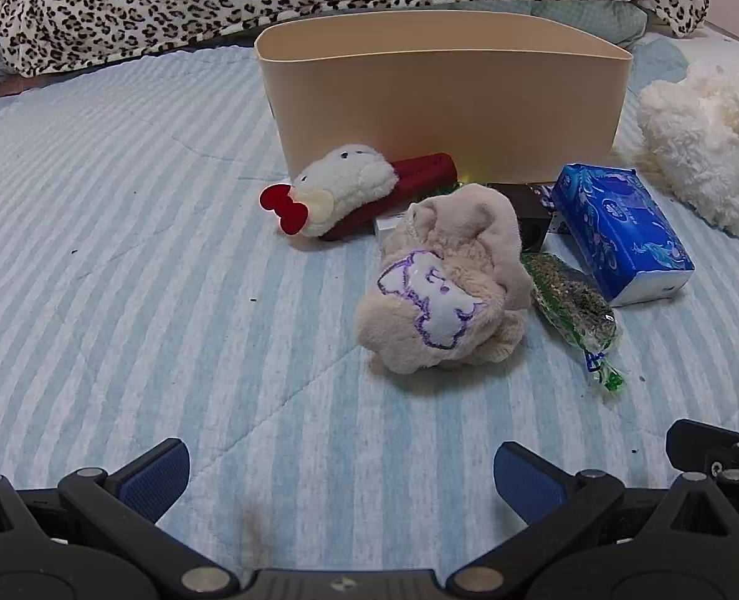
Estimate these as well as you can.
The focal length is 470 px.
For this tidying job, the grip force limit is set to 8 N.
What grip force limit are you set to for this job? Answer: 8 N
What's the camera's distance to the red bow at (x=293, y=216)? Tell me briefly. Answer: 27.9cm.
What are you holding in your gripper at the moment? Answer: Nothing; the gripper is empty
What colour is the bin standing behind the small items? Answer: The bin is beige.
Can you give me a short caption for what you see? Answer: Soft items and packets beside a bin on a bed
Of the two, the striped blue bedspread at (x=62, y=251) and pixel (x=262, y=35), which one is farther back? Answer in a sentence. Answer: Pixel (x=262, y=35) is further away.
